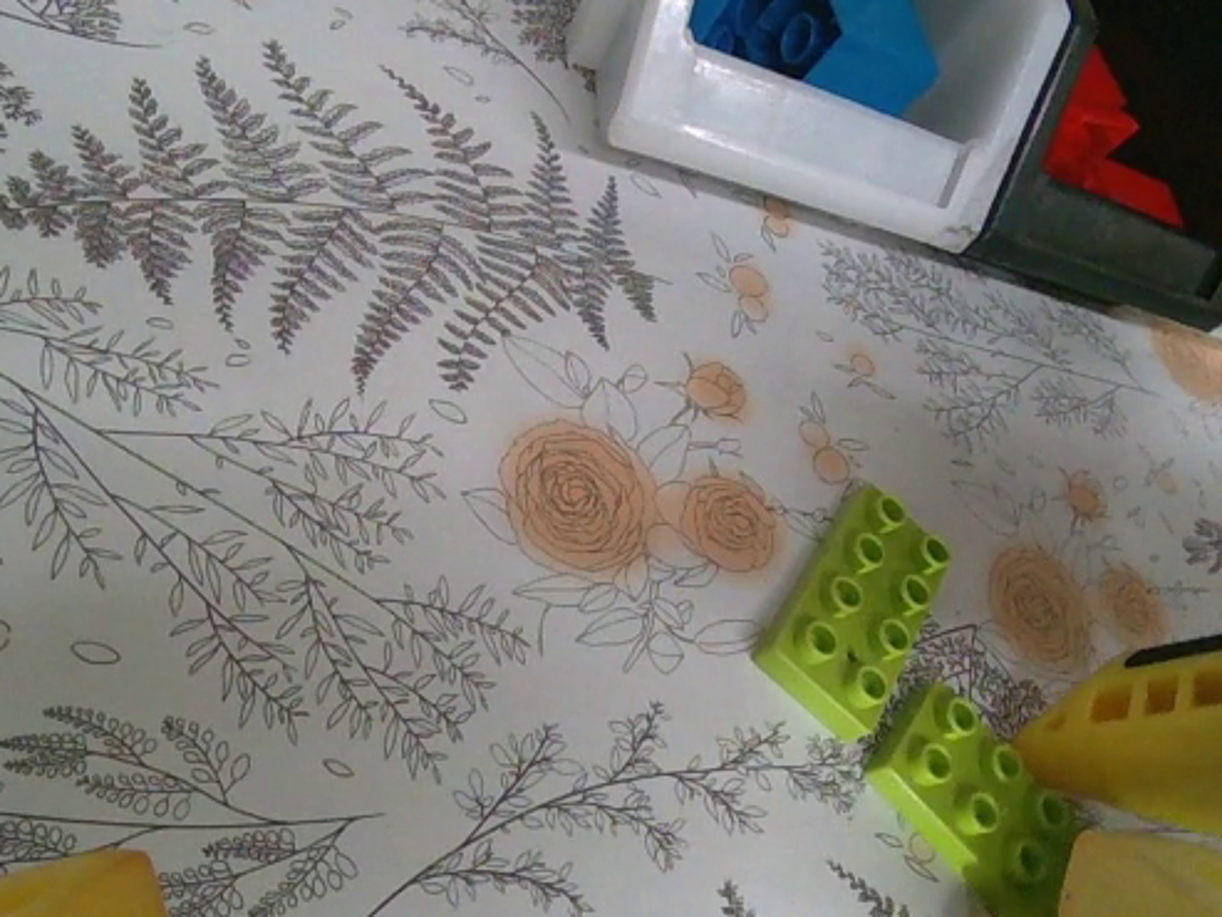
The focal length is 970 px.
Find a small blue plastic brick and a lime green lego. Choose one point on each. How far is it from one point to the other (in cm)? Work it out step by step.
Small blue plastic brick: pixel (878, 63), depth: about 26.3 cm
Lime green lego: pixel (836, 648), depth: about 22.4 cm
Offset across the image: about 15.7 cm
Depth offset = 26.3 - 22.4 = 3.9 cm
Straight-line distance = sqrt(offset across the image^2 + depth offset^2) = sqrt(15.7^2 + 3.9^2) = 16.2 cm
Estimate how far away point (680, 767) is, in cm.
21.0
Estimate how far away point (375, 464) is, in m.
0.208
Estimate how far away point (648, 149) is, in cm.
25.2
